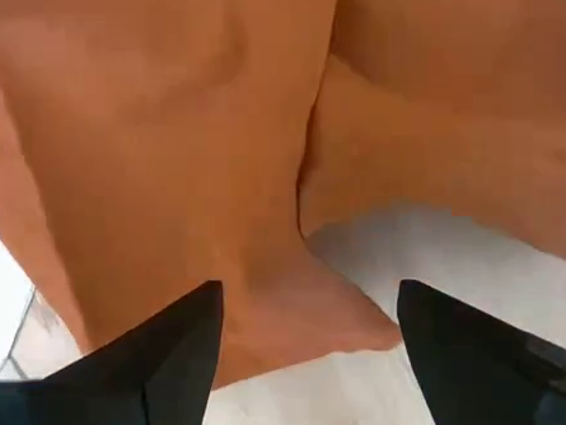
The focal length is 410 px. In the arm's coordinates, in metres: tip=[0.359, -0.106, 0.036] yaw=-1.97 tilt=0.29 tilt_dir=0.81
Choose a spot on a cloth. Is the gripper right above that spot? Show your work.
Cloth: pixel (164, 127)
Spot straight below the gripper: (330, 250)
Gap right in the picture ≈ -0.060 m
Gap up in the picture ≈ 0.042 m
Picture right, in the arm's axes = (cos(yaw), sin(yaw)) = (cos(-1.97), sin(-1.97)) = (-0.389, -0.921)
Picture up, in the arm's axes = (-sin(yaw), cos(yaw)) = (0.921, -0.389)
Move = gap right × picture right + gap up × picture up = -0.060 × (-0.389, -0.921) + 0.042 × (0.921, -0.389) = (0.062, 0.039) m
New position = tip + move = (0.359, -0.106) + (0.062, 0.039) = (0.421, -0.067) m
Length of the move = √(0.062² + 0.039²) = 0.073 m
Lined up (within 0.02 m)? 0.073 ≥ 0.02, so no
